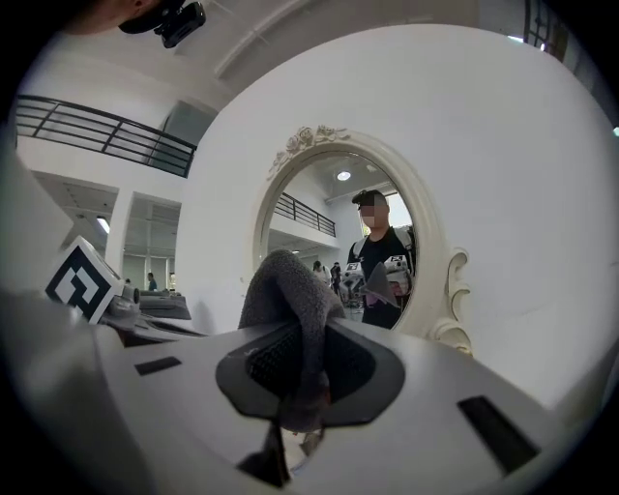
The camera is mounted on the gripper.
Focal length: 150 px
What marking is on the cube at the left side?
A black and white square marker pattern
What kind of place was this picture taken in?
It was taken indoors, in a large white-walled room with a railed upper level.
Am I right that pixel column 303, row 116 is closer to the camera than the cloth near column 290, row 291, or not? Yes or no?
No
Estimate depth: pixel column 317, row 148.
0.391 m
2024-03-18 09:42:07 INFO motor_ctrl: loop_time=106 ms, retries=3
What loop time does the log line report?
106 ms
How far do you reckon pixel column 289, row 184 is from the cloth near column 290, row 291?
0.467 m
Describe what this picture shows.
A wide-angle view from a gripper holding a dark grey piece of fabric, facing an ornate cream-framed oval mirror that reflects a person in dark clothing holding devices.
